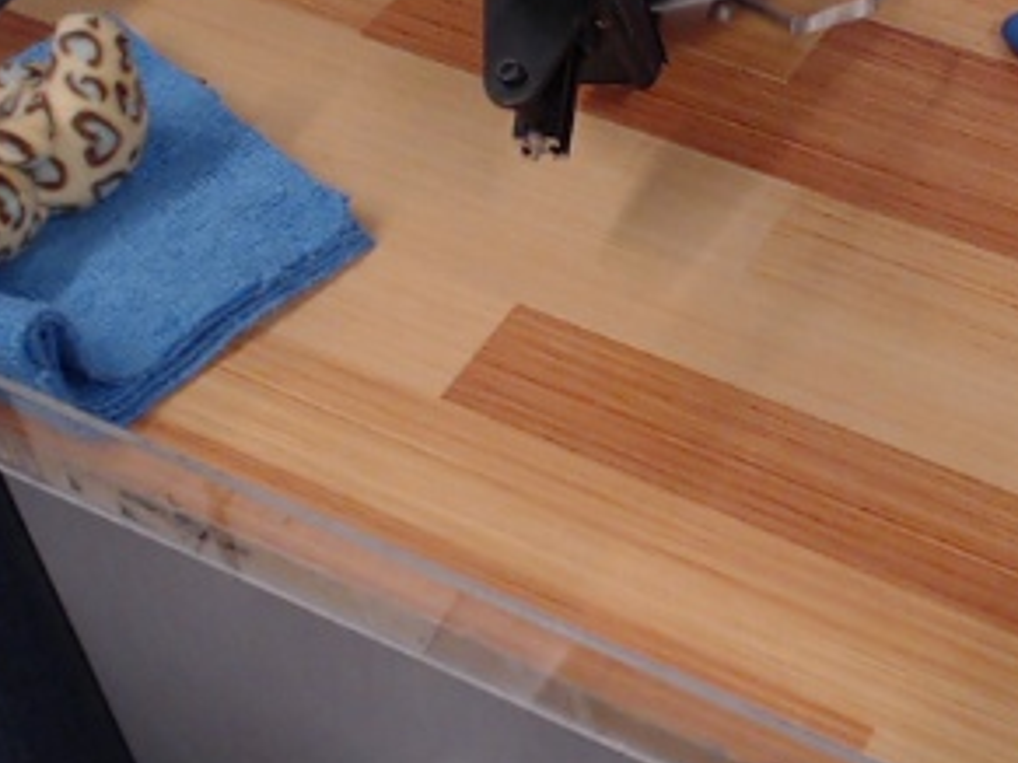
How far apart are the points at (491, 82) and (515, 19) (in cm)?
1.5
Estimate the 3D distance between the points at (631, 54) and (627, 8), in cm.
1.1
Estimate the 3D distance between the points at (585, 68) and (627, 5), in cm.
3.3
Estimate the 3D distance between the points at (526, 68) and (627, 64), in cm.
4.6
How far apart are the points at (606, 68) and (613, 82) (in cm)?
0.7
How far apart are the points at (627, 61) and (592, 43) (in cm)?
1.2
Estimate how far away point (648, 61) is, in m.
0.487
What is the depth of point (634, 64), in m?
0.479
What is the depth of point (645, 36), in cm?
48.3
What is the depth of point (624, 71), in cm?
48.1
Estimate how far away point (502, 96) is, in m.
0.432
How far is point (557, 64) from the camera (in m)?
0.454
